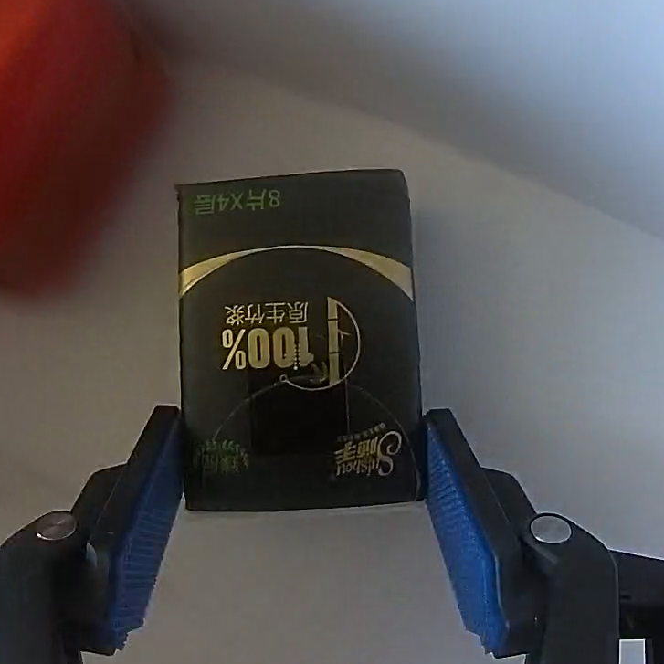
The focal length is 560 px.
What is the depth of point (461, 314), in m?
0.13
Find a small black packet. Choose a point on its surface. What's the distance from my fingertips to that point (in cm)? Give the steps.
Where the fingertips would meet: at (309, 430), depth ≈ 12.9 cm
Small black packet: at (296, 292), depth ≈ 10.8 cm
Ahead = object depth − fingertip depth = 10.8 − 12.9 = -2.1 cm
Right of the fingertips ≈ -0.3 cm
Down from the fingertips ≈ -3.3 cm
Straight-line distance = √(ahead² + right² + down²) = √((-2.1)² + (-0.3)² + (-3.3)²) = 3.9 cm
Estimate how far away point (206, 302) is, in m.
0.11
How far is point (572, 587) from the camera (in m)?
0.06
